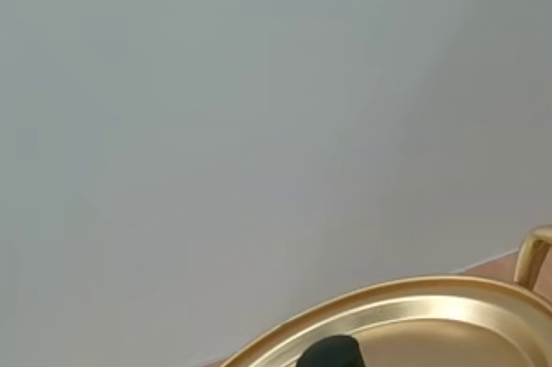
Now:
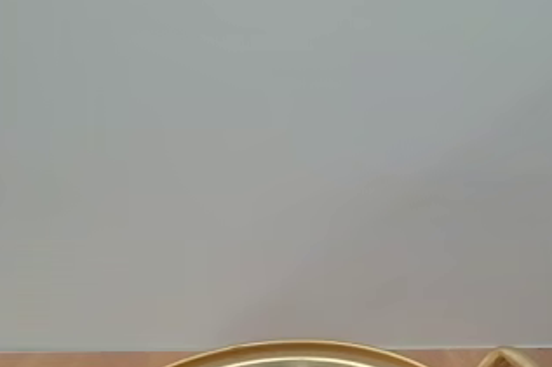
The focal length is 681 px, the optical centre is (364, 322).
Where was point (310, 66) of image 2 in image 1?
[261, 29]
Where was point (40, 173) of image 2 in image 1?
[58, 229]
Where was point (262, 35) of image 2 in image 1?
[203, 17]
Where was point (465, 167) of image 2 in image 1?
[450, 68]
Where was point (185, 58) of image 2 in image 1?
[142, 69]
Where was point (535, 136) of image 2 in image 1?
[509, 8]
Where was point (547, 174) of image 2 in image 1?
[536, 43]
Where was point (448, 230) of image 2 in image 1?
[456, 138]
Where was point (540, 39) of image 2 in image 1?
out of view
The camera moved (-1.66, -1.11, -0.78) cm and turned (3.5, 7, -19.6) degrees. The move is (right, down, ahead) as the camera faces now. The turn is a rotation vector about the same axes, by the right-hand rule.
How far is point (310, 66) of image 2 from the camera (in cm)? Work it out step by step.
In image 1: (261, 29)
Lens distortion: small
With the camera's turn undone = (261, 29) rotated by (-3.5, -7, 19.6) degrees = (277, 41)
Disparity in x = 277 - 310 = -33 px
Pixels from centre = 277 - 364 = -87 px
Depth = (focal length · move right - pixels from centre · move ahead) / disparity = (681 · (-1.66) - (-87) · (-0.78)) / (-33) = (-1130.46 - 67.86) / (-33) = -1198.32 / (-33) = 36.3 cm
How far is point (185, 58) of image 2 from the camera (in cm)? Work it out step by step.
In image 1: (142, 69)
Lens distortion: small
With the camera's turn undone = (142, 69) rotated by (-3.5, -7, 19.6) degrees = (149, 31)
Disparity in x = 149 - 185 = -36 px
Pixels from centre = 149 - 364 = -215 px
Depth = (focal length · move right - pixels from centre · move ahead) / disparity = (681 · (-1.66) - (-215) · (-0.78)) / (-36) = (-1130.46 - 167.7) / (-36) = -1298.16 / (-36) = 36.1 cm
